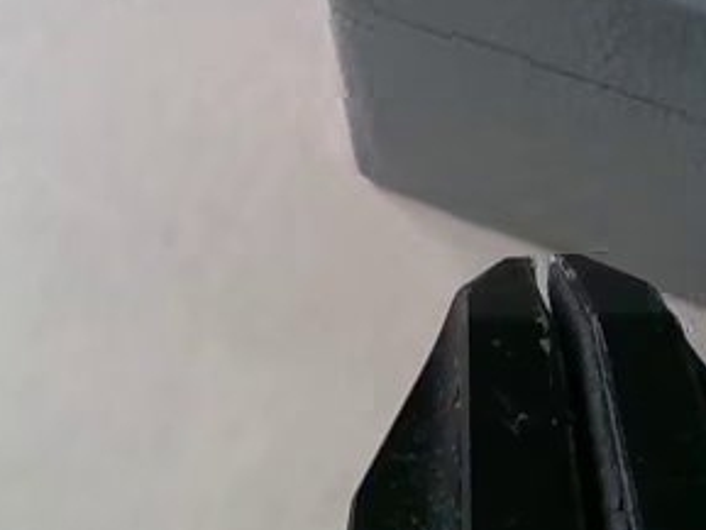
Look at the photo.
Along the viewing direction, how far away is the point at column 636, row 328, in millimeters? around 78mm
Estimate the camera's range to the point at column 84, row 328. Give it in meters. around 0.136m
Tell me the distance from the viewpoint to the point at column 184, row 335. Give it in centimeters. around 13.5cm
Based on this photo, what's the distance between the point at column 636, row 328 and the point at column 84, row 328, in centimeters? around 8.3cm
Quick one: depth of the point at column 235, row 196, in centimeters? around 14.3cm
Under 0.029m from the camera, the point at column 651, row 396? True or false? false
